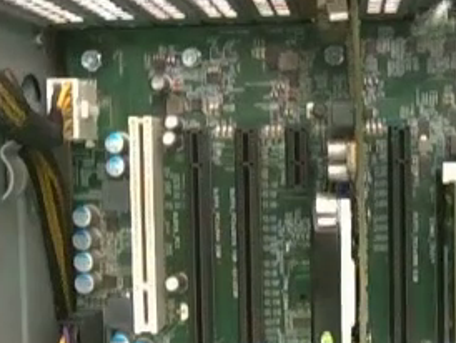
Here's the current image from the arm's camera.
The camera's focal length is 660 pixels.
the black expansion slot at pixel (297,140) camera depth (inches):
10.2
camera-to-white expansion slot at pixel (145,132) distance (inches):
10.1
